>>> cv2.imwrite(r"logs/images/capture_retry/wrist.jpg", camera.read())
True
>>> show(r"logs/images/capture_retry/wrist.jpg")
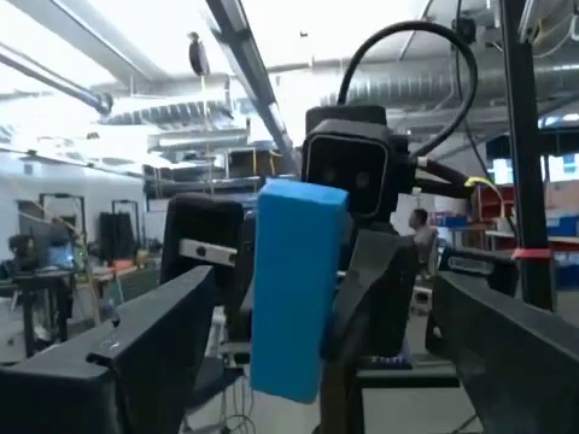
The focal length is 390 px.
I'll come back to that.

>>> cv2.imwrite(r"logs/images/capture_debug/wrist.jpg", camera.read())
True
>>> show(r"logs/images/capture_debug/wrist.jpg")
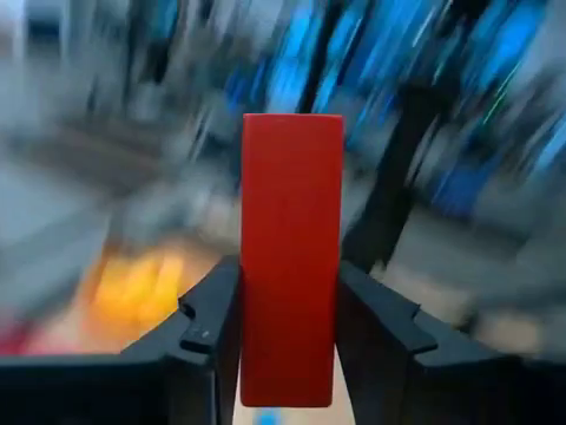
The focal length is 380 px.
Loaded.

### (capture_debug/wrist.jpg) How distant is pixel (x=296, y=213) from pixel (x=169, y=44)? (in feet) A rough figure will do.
11 feet

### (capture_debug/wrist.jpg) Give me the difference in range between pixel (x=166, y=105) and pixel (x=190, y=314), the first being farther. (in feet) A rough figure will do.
10 feet

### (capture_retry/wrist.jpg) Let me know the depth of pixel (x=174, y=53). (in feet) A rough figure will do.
13 feet

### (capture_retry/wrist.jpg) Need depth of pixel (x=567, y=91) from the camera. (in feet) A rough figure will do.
13 feet

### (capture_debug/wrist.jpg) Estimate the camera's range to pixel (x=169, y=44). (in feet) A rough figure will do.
10 feet

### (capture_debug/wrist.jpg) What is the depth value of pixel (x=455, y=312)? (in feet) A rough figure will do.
2 feet

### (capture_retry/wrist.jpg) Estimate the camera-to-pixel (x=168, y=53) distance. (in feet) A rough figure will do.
13 feet

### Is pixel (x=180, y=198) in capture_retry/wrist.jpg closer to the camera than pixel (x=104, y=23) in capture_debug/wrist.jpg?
yes

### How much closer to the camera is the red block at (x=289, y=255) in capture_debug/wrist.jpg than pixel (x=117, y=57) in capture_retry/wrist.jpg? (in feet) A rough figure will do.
13 feet

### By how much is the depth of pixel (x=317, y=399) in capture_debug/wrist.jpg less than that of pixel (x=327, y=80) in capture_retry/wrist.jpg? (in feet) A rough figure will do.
14 feet

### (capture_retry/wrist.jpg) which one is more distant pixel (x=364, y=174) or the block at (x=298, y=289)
pixel (x=364, y=174)

